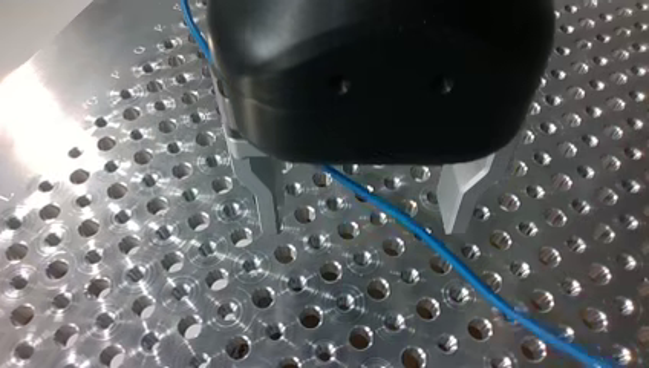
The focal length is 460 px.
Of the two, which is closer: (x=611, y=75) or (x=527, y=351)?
(x=527, y=351)

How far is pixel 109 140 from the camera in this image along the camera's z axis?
221mm

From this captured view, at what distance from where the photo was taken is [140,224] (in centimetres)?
19.7

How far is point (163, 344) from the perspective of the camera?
172 mm

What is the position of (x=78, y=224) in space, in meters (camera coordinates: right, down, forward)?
(-0.106, 0.011, 0.197)

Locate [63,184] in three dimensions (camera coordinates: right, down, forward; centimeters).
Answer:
(-11.8, -0.6, 20.7)

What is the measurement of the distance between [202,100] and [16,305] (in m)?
0.121

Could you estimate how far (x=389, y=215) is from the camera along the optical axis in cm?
20.2

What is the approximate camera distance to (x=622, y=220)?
7.98 inches

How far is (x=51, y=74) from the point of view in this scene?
243 mm

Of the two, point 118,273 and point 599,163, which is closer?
point 118,273

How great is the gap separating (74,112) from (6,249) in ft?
0.243

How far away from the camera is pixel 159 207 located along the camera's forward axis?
20.2 cm

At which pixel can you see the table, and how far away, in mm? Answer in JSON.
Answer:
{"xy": [115, 269], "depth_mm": 187}

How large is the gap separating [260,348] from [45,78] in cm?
18.3

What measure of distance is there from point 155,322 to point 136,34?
6.58 inches

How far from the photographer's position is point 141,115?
9.02 inches

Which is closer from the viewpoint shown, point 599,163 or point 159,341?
point 159,341
